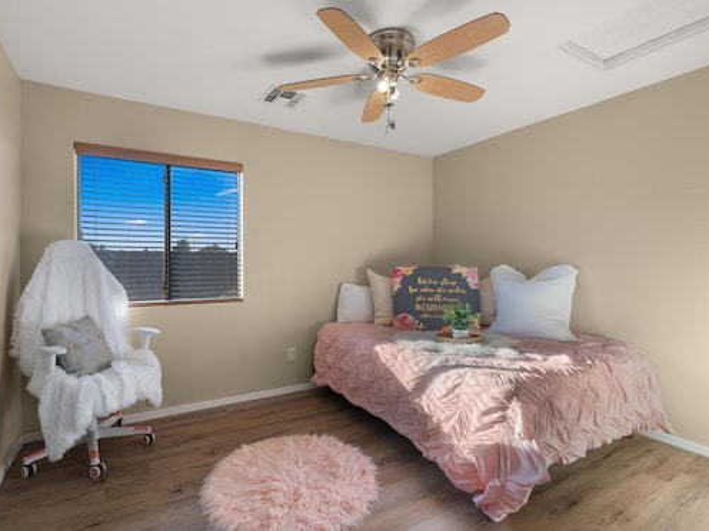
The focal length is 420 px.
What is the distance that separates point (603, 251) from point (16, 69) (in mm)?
4006

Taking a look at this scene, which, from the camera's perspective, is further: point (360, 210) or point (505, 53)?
point (360, 210)

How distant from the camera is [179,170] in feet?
10.4

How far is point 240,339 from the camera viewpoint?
3.37m

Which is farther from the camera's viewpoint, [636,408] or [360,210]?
[360,210]

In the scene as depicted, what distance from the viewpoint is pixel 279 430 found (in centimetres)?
284

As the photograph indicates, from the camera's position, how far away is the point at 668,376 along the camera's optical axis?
2675 millimetres

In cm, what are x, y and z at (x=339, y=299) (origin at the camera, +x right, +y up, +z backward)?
(-14, -30, -377)

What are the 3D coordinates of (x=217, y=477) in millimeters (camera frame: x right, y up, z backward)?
(-740, -1150, -2253)

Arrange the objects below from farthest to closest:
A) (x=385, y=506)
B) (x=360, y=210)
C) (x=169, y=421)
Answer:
(x=360, y=210), (x=169, y=421), (x=385, y=506)

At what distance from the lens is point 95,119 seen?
2.84m

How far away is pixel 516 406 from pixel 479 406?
169 mm

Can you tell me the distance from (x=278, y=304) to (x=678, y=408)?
2.90 meters

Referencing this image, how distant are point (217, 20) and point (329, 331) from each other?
7.54 feet

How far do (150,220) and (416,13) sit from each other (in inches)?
90.2

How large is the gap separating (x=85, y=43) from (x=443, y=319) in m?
2.89

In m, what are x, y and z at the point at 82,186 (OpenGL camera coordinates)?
(-1.88, 0.55, -2.86)

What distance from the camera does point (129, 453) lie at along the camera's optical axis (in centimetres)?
254

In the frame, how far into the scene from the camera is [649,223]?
2.76 m

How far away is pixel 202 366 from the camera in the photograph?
320 cm

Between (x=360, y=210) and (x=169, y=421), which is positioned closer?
(x=169, y=421)

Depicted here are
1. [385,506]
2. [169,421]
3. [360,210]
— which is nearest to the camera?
[385,506]

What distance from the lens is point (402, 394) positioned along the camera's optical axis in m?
2.50
